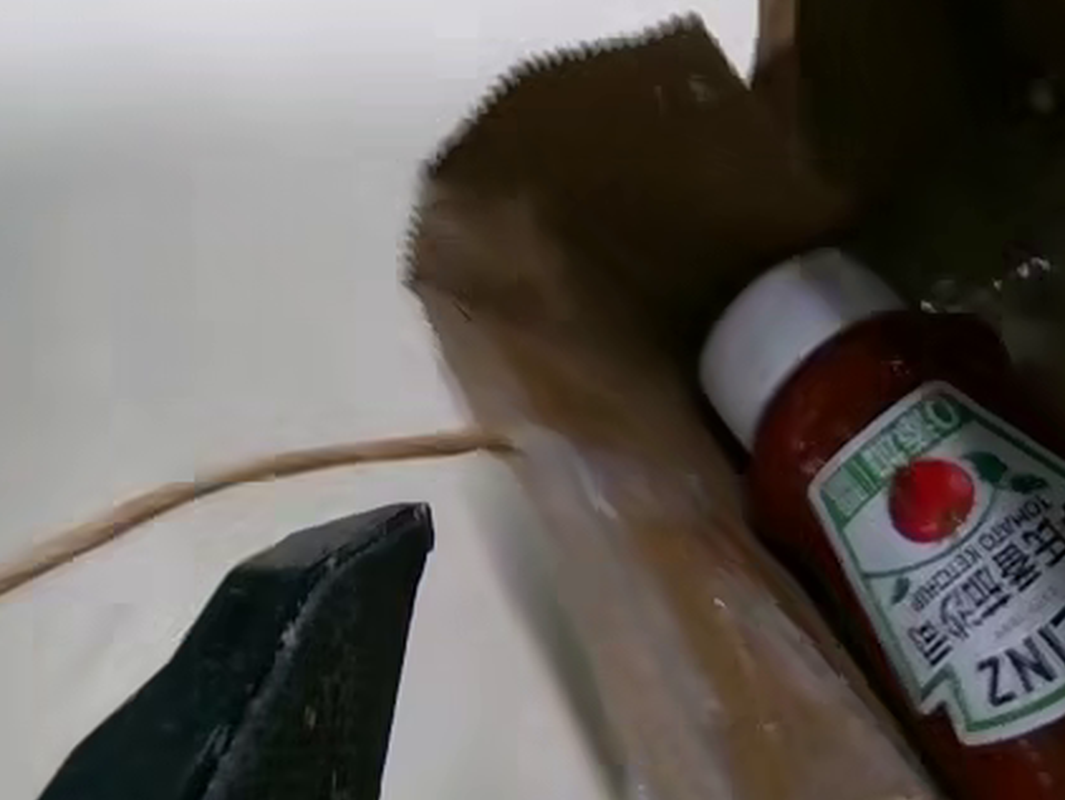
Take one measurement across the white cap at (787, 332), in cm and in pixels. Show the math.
True span ~ 4.2 cm
Opposite edges: (713, 401), (861, 265)
Span in pixels = sqrt((861 - 713)**2 + (401 - 265)**2) = 201 px
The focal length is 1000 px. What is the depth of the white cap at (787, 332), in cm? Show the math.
Distance from the camera = focal length * true span / span in pixels = 1000 * 4.2 / 201 = 20.9 cm
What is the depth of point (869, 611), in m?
0.177
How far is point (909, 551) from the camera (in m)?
0.173
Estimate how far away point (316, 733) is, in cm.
7.2
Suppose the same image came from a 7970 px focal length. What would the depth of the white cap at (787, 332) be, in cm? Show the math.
Distance from the camera = focal length * true span / span in pixels = 7970 * 4.2 / 201 = 166.5 cm
